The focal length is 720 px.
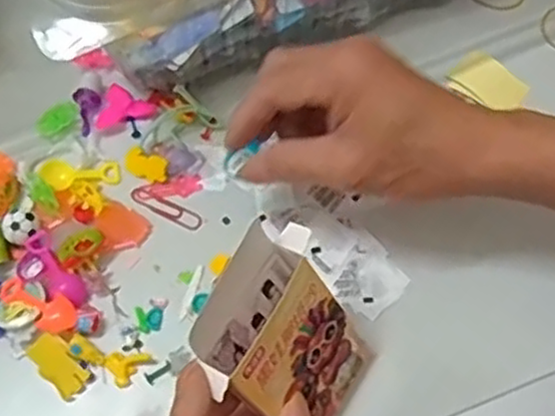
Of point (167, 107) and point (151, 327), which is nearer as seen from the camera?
point (151, 327)

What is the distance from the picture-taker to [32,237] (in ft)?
1.392

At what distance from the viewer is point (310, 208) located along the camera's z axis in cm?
44.1

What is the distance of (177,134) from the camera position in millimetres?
469

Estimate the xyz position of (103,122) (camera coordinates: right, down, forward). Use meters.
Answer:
(-0.115, -0.056, 0.470)

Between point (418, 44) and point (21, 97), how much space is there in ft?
0.906

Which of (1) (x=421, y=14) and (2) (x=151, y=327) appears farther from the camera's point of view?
(1) (x=421, y=14)

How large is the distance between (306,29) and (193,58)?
84 mm

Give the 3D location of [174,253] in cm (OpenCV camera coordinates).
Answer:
(-6.2, 2.8, 43.4)

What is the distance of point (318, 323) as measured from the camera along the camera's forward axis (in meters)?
0.353

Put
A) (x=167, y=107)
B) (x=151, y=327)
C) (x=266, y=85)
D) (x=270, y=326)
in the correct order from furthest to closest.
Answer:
(x=167, y=107) > (x=151, y=327) > (x=266, y=85) > (x=270, y=326)

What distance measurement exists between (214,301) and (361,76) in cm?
12.8

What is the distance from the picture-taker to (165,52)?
43.7 cm

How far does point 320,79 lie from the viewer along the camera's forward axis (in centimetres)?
35.2

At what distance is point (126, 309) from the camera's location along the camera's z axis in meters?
0.420

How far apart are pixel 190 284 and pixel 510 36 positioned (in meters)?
0.281

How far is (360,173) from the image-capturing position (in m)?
0.356

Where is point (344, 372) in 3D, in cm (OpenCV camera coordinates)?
(3.5, 8.6, 38.2)

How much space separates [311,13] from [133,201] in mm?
164

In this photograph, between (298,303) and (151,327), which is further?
(151,327)

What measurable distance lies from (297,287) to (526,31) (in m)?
0.281

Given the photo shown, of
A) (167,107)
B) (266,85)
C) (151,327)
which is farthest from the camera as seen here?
(167,107)

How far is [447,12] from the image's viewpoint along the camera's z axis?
0.507m
